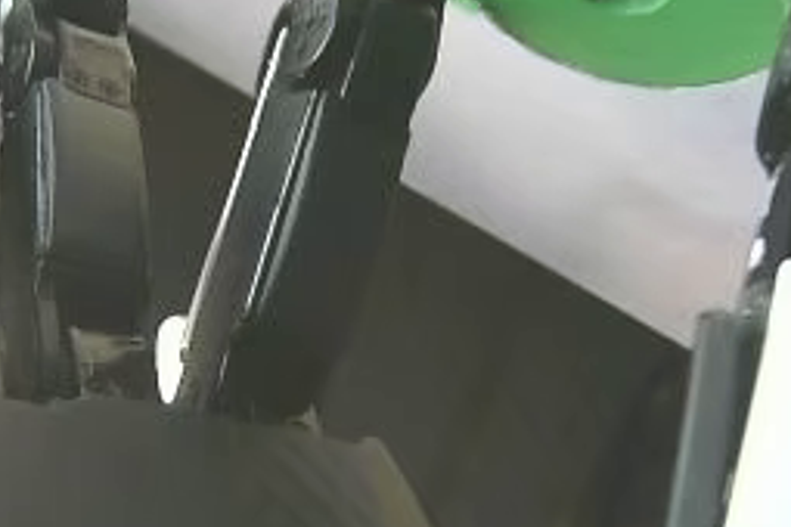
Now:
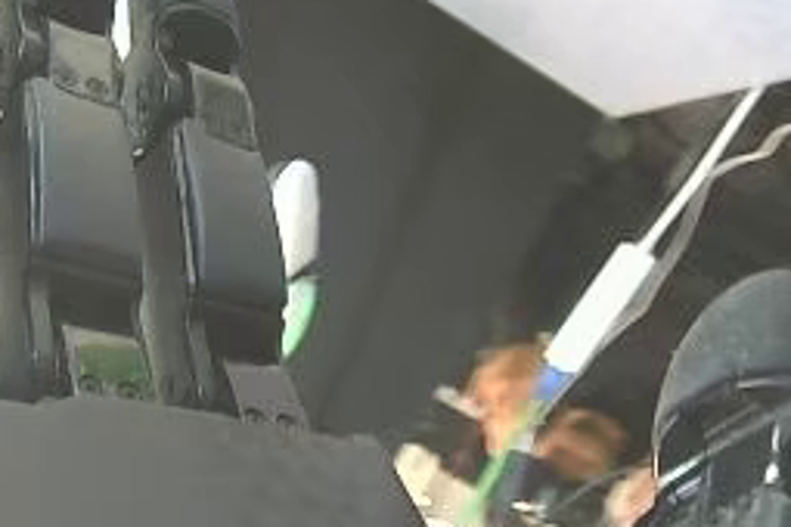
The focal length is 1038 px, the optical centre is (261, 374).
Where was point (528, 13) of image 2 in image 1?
[602, 256]
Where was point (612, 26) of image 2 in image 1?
[694, 277]
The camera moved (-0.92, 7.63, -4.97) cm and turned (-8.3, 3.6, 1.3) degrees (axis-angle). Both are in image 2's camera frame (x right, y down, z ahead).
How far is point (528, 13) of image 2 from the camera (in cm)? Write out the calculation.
Same point in image 1: (602, 256)
Lens distortion: small
Corrected for the turn = (602, 256) rotated by (8.3, -3.6, -1.3) degrees = (535, 97)
Disparity in y = 97 - 13 = 84 px
Pixels from centre = 97 - 374 = -277 px
Depth = (focal length × move down - pixels from centre × move ahead) / disparity = (1038 × 7.63 - (-277) × (-4.97)) / 84 = (7919.94 - 1376.69) / 84 = 6543.25 / 84 = 77.9 cm
